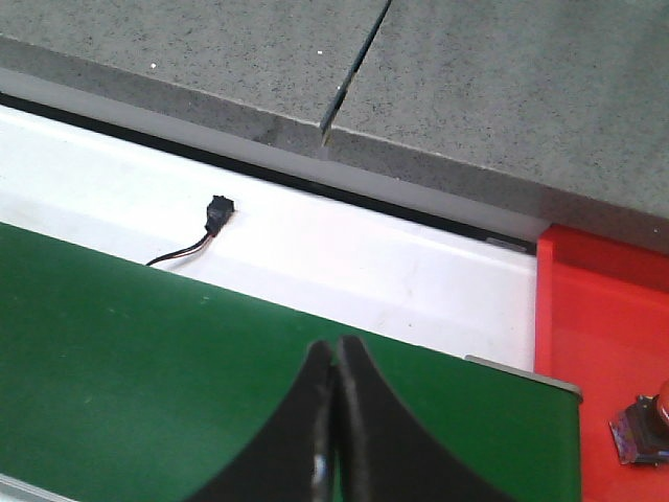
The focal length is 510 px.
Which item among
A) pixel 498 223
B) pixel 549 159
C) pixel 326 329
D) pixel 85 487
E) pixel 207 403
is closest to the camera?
pixel 85 487

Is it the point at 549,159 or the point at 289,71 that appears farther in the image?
the point at 289,71

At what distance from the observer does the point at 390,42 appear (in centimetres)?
55.2

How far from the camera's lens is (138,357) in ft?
1.061

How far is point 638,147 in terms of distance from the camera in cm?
47.5

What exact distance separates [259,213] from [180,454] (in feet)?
0.845

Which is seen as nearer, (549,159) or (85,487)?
(85,487)

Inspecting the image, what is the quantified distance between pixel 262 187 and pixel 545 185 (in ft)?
0.872

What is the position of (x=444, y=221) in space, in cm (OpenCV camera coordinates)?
(11.5, -1.8, 52.0)

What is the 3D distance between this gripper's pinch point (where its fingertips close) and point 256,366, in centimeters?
22.2

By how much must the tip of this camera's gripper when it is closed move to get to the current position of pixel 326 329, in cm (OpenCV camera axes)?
(-0.6, 2.9, 23.1)

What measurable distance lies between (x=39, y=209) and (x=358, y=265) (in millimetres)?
298

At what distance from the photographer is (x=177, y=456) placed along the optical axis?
11.40 inches

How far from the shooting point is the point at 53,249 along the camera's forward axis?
36.7 centimetres

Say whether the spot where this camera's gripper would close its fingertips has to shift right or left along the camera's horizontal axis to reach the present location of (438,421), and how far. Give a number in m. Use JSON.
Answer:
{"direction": "right", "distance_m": 0.063}

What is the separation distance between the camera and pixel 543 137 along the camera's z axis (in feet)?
1.546

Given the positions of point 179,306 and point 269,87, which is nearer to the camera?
point 179,306

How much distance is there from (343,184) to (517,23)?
0.989 feet

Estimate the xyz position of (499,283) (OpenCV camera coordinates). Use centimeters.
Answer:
(15.5, 4.1, 47.6)

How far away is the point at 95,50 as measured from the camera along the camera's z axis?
0.486 m

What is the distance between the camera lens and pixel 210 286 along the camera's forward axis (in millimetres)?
359

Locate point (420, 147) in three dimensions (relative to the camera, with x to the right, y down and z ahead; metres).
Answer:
(0.077, -0.079, 0.444)

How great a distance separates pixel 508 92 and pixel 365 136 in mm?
169

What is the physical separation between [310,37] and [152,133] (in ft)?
0.638

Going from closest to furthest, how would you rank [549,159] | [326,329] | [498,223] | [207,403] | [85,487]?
[85,487]
[207,403]
[326,329]
[549,159]
[498,223]

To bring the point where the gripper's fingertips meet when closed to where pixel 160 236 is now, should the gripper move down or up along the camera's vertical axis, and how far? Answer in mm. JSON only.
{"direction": "up", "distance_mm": 34}

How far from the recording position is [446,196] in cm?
48.0
